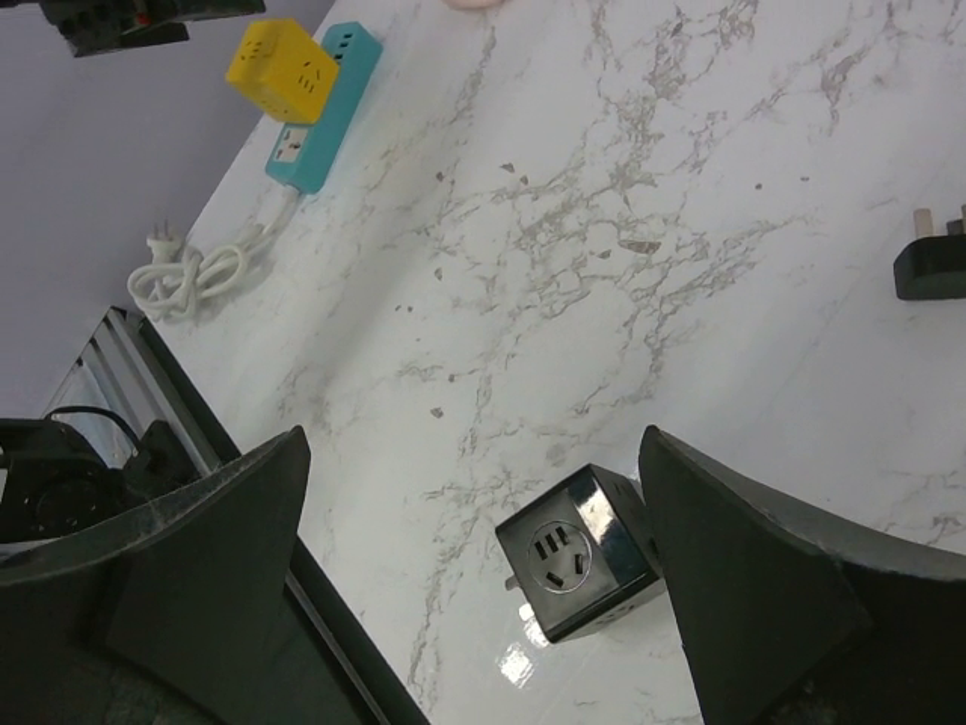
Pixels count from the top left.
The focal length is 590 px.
Were the teal power strip dragged directly toward the gripper, would it drift left or right in this view? -> Right.
For a grab at the centre of this view, which way should the robot correct to get the yellow cube near (279,68), left or right? -> Left.
Imagine wiping the image blank with a sideways stroke beginning at the left border. Does the teal power strip vanish ahead of the centre point? -> Yes.
